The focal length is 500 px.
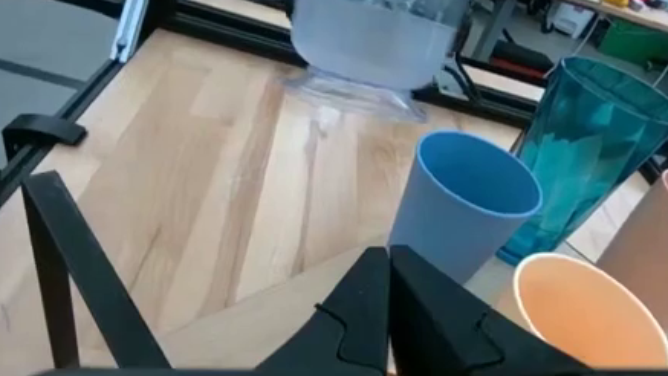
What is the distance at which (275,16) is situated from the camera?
2.503ft

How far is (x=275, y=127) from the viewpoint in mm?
548

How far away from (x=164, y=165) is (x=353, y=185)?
184mm

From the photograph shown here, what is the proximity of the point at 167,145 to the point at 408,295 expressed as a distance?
0.431 metres

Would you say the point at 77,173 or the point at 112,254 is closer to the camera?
the point at 112,254

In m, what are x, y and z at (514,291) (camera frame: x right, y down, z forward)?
(0.091, 0.052, 0.249)

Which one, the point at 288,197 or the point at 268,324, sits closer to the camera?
the point at 268,324

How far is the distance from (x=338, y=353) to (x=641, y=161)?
0.350 meters

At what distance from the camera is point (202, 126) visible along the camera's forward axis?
51.2 cm

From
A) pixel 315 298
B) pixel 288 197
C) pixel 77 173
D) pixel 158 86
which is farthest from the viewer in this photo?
pixel 158 86

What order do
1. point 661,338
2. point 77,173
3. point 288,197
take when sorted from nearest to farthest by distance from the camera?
point 661,338
point 77,173
point 288,197

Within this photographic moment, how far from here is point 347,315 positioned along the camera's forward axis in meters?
0.071

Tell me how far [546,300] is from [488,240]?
0.049 meters

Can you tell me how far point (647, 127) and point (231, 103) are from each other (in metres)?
0.406

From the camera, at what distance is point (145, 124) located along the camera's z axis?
1.603 ft

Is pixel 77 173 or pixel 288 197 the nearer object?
pixel 77 173

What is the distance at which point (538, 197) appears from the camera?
0.958 feet

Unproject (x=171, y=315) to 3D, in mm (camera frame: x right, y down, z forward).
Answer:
(-110, 86, 336)

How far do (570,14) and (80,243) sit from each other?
186.89 inches

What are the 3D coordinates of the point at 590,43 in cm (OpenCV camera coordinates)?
(216.5, -121.9, 412.9)

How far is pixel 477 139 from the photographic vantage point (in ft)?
1.076

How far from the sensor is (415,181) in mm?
294

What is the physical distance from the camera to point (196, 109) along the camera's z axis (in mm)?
534
